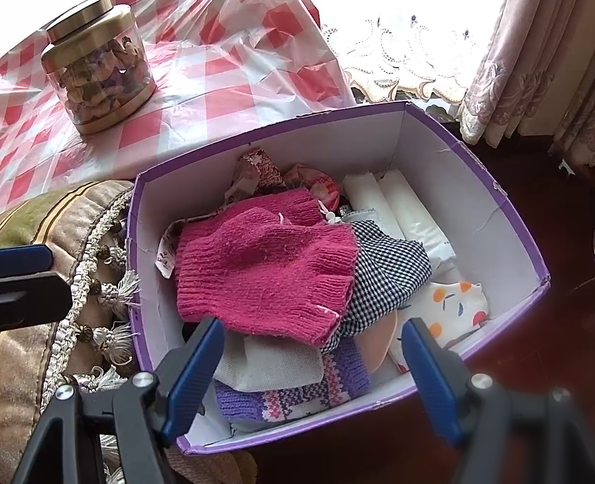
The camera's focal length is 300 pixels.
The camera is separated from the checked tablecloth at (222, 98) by 13 inches.
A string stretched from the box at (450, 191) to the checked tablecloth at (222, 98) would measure 11 inches.
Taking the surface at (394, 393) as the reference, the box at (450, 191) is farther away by 5 inches.
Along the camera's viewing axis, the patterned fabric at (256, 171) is 11 inches out.
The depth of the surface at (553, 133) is 40 inches.
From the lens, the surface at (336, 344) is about 9 inches away.
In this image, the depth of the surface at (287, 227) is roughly 10 inches.
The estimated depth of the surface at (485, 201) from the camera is 10 inches.
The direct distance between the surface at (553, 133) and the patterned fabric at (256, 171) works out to 62 inches.
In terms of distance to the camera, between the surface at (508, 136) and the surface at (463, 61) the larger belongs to the surface at (508, 136).
